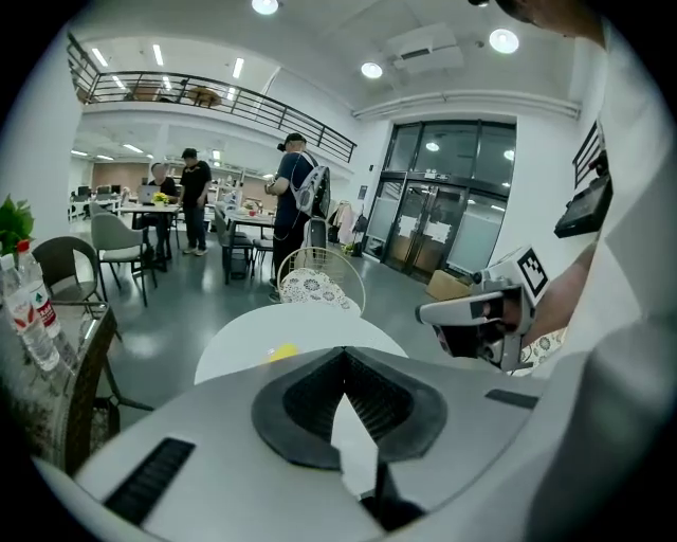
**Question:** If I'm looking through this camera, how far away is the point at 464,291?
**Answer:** 8.4 feet

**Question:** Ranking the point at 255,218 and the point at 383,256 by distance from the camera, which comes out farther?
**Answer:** the point at 383,256

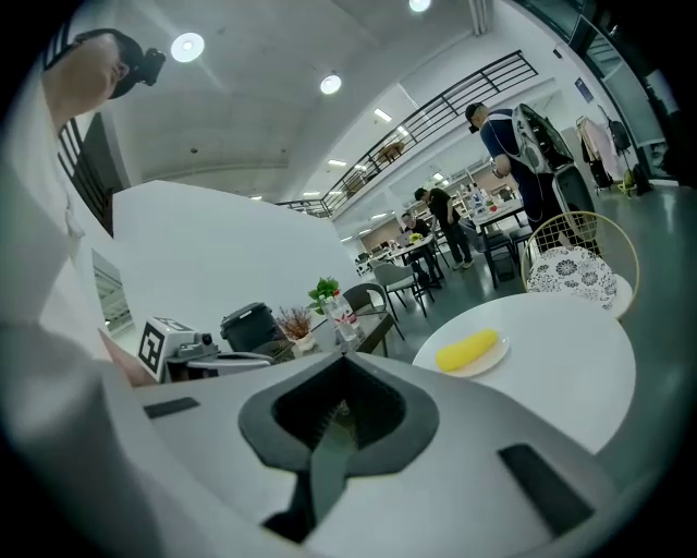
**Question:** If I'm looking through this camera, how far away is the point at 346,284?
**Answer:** 11.2 feet

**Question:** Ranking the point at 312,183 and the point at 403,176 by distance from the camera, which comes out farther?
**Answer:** the point at 312,183

